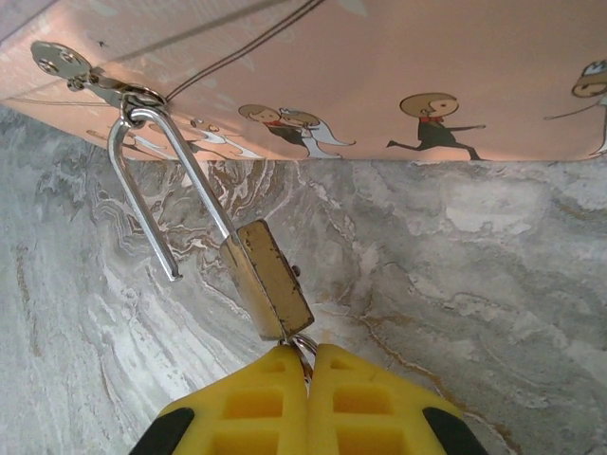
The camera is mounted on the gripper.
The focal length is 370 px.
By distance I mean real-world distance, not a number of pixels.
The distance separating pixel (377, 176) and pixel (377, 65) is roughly 5.3 centimeters.
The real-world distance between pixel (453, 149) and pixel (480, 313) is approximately 4.4 centimeters.
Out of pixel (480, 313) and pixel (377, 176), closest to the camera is pixel (480, 313).
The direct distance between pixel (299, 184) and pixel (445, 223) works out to 5.7 centimeters.
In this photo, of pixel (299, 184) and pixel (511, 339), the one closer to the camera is pixel (511, 339).
